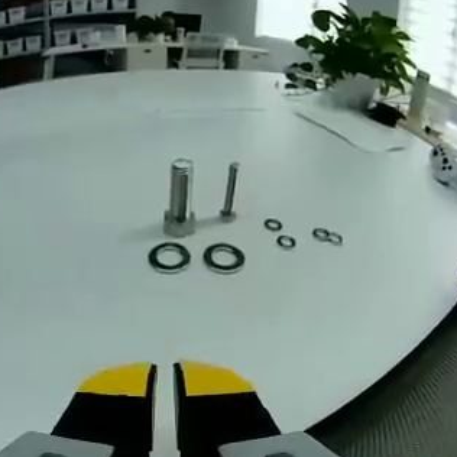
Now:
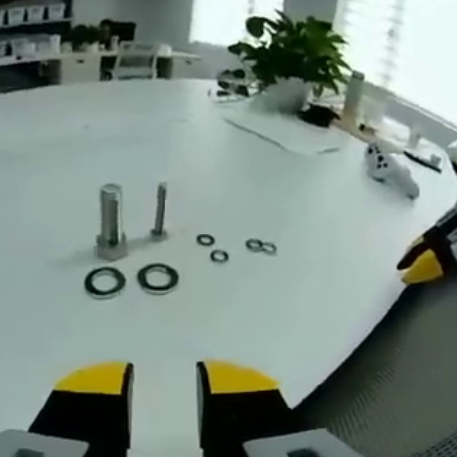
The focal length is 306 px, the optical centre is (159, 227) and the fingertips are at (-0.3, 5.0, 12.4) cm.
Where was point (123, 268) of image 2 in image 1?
[189, 245]
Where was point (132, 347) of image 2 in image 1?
[192, 328]
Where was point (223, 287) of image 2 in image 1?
[288, 273]
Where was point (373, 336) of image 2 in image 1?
[433, 338]
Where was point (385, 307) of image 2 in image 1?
[443, 312]
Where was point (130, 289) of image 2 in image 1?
[195, 267]
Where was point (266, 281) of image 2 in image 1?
[331, 271]
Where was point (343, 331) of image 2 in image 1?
[403, 330]
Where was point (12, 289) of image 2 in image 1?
[73, 259]
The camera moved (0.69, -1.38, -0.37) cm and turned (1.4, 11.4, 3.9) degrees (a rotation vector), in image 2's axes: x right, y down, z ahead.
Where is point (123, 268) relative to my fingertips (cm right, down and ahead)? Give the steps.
In image 1: (189, 245)
Lens distortion: too large to triangulate
Estimated depth ≈ 28.0 cm
Right of the camera = (x - centre x) * depth / focal length = (123 - 159) * 28.0 / 306 = -3.3 cm
Down from the camera = (y - centre y) * depth / focal length = (268 - 227) * 28.0 / 306 = 3.8 cm
Offset = (right, down, depth) - fingertips = (-3.3, 3.8, 28.0) - (-0.3, 5.0, 12.4) = (-3.0, -1.2, 15.6) cm
Between the fingers? no
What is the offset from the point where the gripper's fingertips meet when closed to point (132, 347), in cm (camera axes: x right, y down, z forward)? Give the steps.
In image 1: (192, 328)
Lens distortion: too large to triangulate
Estimated depth ≈ 21.2 cm
Right of the camera ≈ -2.0 cm
Down from the camera ≈ 8.8 cm
Offset = (right, down, depth) - fingertips = (-2.0, 8.8, 21.2) - (-0.3, 5.0, 12.4) = (-1.7, 3.8, 8.8) cm
Between the fingers? no
